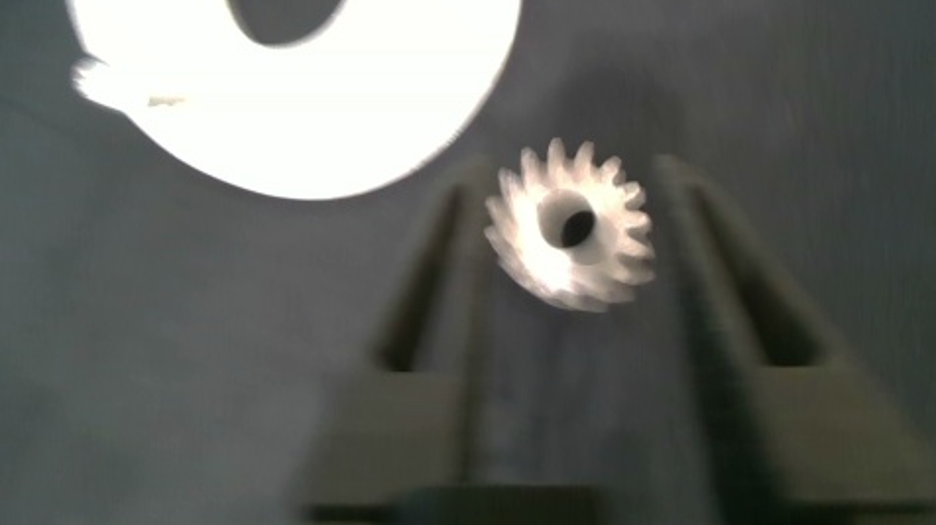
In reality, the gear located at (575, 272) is 0.03 meters wide.
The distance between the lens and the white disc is 0.20 meters.
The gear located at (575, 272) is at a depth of 0.13 meters.
